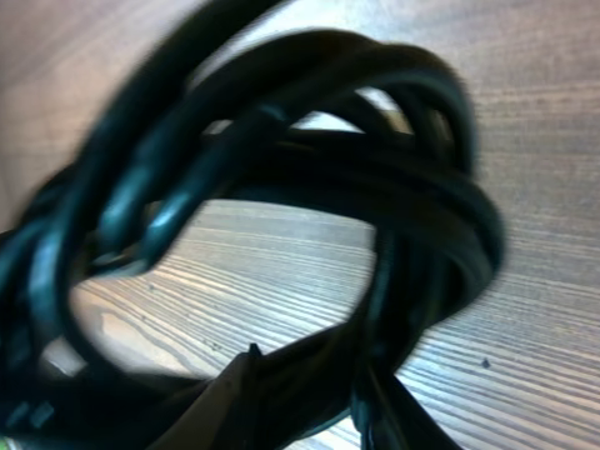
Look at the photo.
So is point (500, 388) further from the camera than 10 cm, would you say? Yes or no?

Yes.

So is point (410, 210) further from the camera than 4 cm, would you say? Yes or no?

Yes.

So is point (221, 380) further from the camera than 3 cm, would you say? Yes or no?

Yes.

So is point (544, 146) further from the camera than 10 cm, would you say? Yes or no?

Yes.

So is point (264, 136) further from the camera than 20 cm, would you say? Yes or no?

No.

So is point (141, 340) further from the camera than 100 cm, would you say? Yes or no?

No.

